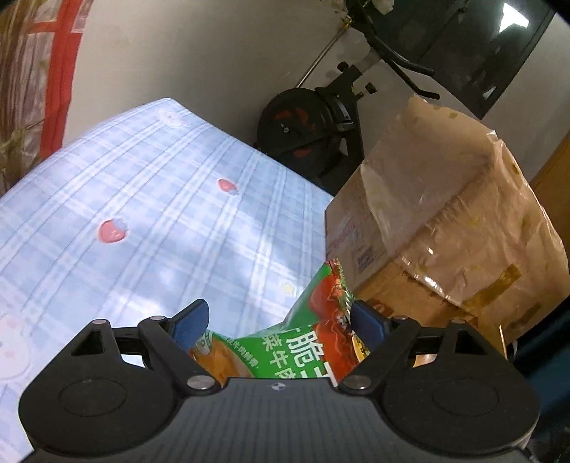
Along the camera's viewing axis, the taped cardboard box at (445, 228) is 17.2 cm out.
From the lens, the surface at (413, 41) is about 103.1 cm away.
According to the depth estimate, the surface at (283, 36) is 98.4 cm from the camera.
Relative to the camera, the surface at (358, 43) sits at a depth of 112.2 cm.
